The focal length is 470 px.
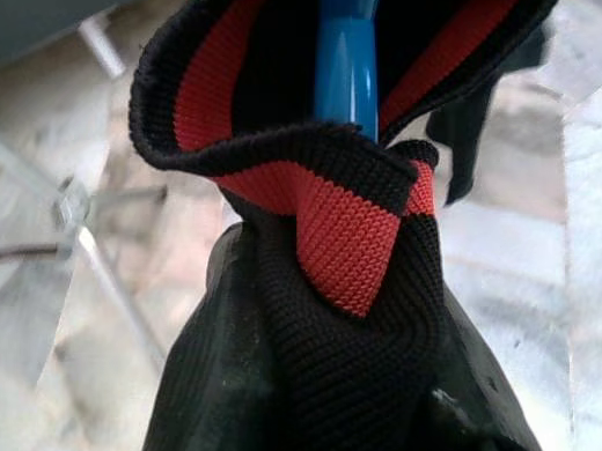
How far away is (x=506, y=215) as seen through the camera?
0.815 meters

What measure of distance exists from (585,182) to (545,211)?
90mm

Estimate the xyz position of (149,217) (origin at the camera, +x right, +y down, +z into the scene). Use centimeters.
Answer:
(-31.1, -1.5, 95.2)

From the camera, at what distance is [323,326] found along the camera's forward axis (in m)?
0.056

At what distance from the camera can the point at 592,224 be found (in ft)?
2.566

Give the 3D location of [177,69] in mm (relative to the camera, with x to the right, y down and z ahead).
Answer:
(-17, -22, 64)

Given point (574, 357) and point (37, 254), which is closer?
point (574, 357)

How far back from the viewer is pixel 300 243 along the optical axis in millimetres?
61

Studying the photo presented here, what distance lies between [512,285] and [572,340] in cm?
11.1

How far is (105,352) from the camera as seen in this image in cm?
82.5

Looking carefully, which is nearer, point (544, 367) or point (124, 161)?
point (544, 367)

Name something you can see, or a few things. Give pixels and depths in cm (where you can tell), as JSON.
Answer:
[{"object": "blue hanger", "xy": [347, 47]}, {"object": "red-striped collar", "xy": [342, 243], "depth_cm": 5.7}]

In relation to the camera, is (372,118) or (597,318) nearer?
(372,118)

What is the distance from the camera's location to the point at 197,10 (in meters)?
0.062

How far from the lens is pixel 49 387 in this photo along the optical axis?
814 mm

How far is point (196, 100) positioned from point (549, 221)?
0.845 m

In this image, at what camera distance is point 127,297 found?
0.677m
